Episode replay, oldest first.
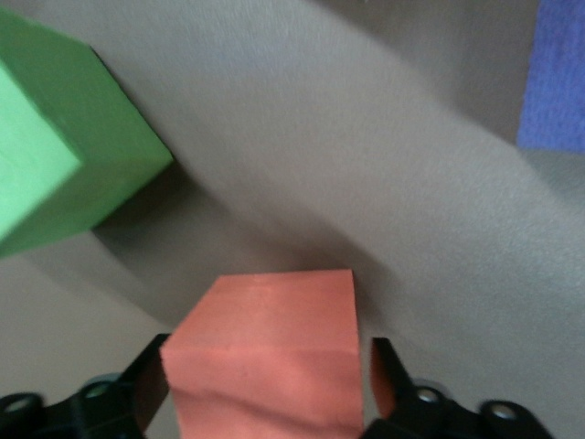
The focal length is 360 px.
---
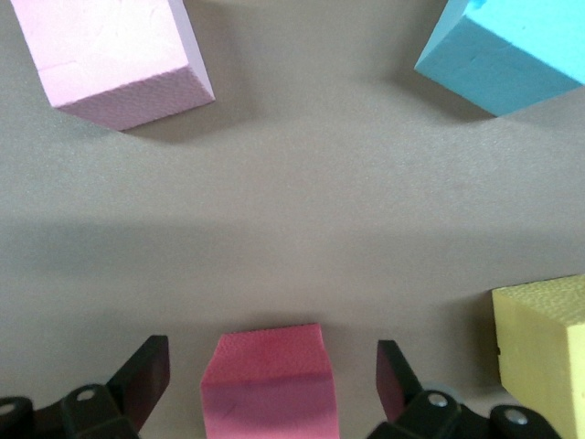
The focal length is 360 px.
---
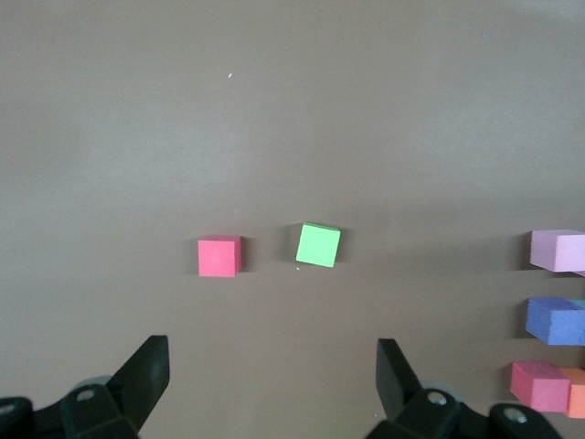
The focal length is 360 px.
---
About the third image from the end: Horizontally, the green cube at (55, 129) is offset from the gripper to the left.
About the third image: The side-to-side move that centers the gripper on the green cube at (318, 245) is 4.6 cm to the right.
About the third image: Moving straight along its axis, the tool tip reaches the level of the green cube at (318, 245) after 40.1 cm.
